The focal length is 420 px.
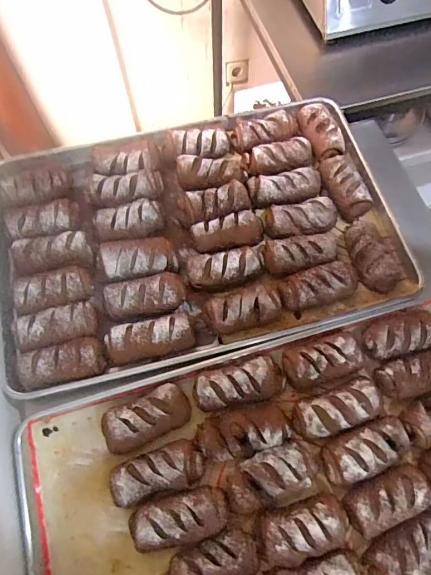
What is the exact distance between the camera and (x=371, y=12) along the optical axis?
803mm

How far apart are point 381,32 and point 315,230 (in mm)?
470

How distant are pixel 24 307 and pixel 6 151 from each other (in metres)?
0.87

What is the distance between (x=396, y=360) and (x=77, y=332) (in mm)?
431

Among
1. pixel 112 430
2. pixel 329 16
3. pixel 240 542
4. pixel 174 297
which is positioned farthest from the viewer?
pixel 329 16

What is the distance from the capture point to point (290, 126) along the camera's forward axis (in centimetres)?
69.8

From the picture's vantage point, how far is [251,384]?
0.53 metres

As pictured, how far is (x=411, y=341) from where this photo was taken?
21.62 inches

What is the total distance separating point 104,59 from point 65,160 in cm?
80.6

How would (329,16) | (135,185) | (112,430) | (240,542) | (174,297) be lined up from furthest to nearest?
(329,16), (135,185), (174,297), (112,430), (240,542)

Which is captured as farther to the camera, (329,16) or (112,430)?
(329,16)

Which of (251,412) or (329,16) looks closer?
(251,412)

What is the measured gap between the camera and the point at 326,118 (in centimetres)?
68.9

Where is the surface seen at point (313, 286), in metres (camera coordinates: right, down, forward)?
(0.139, -0.001, 0.583)

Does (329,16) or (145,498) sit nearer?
(145,498)

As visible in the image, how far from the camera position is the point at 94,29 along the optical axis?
123.6 cm

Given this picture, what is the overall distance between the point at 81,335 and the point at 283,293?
28.2cm

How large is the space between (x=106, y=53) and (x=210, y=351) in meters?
1.12

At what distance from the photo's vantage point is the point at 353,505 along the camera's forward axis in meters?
0.47

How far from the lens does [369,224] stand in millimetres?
638

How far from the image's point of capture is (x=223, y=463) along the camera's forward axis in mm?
498

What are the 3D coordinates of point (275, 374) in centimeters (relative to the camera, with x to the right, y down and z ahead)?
(7.8, 11.3, 53.3)

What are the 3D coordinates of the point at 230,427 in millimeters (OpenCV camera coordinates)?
(19, 177, 517)
